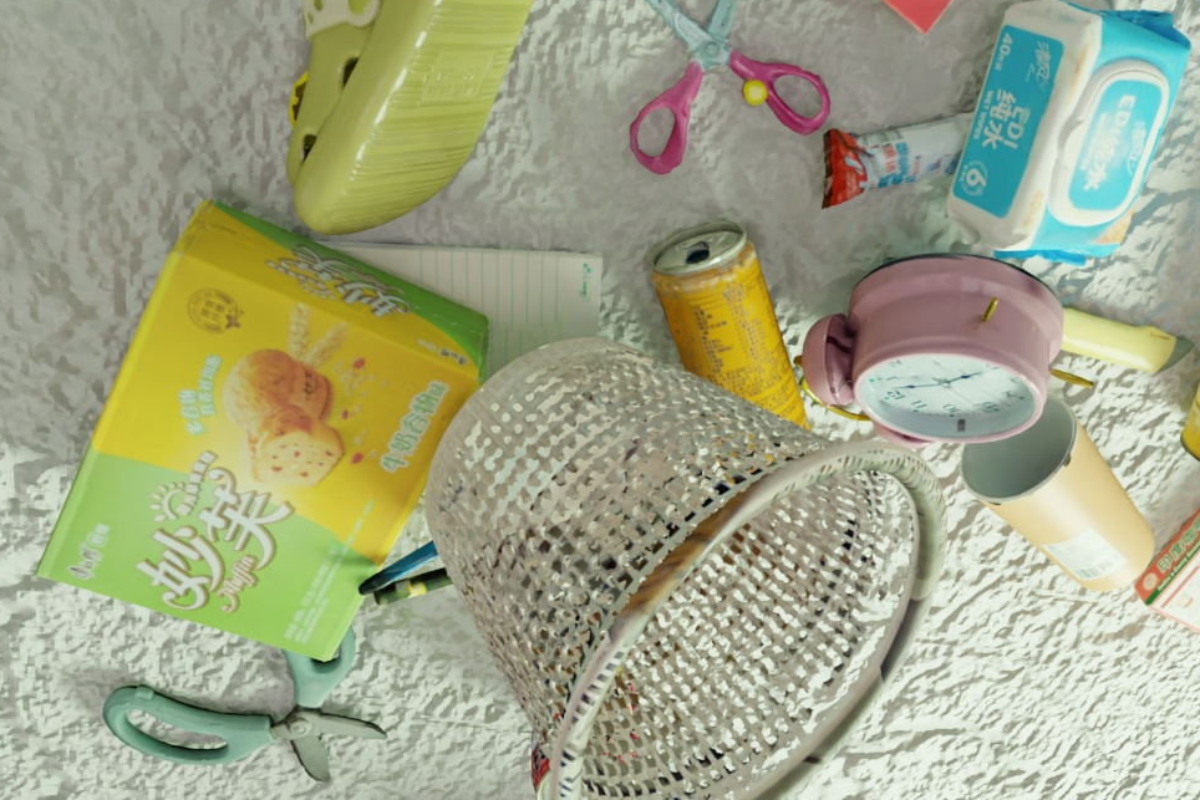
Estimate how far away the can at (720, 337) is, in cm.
63.7
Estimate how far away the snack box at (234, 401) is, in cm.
60.0
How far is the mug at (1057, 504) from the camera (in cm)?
70.4
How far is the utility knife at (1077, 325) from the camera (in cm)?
67.5
